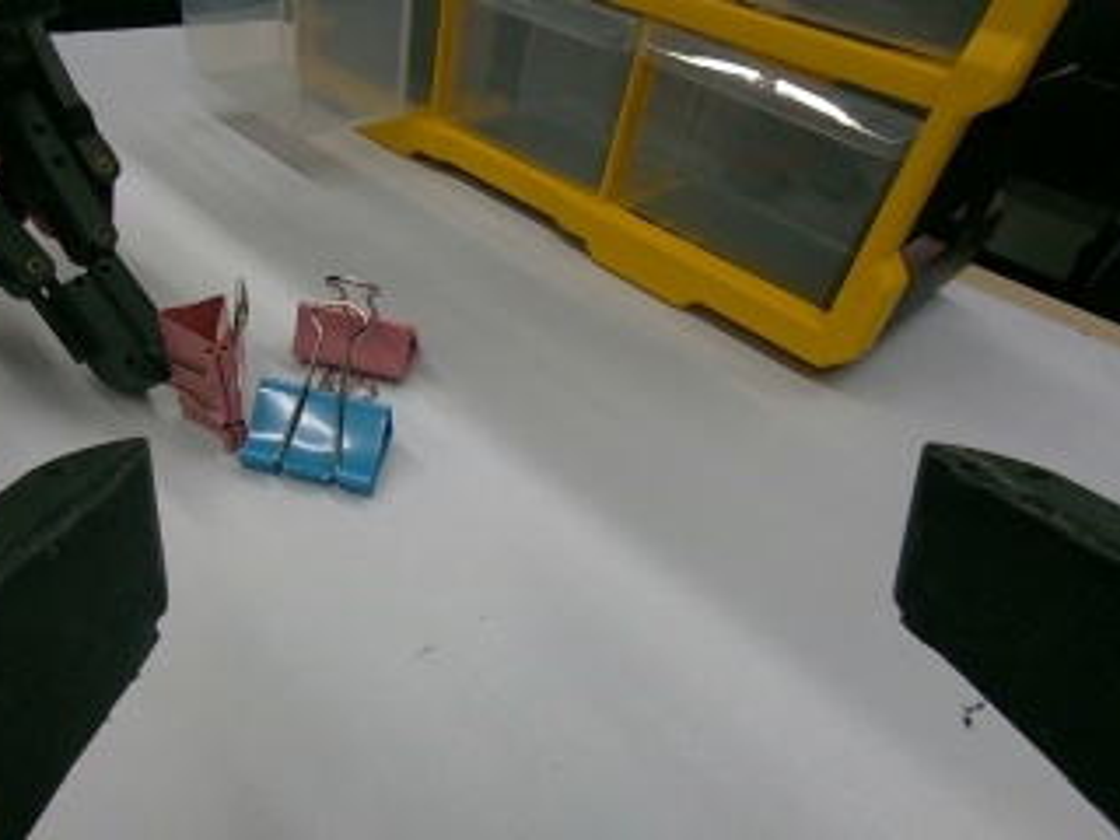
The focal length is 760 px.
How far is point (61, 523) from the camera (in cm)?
6.8
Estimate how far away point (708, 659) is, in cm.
20.1
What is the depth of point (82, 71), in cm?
47.5
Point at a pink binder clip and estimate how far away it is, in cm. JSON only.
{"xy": [201, 327], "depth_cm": 23.7}
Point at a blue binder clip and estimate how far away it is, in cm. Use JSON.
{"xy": [320, 439], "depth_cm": 23.0}
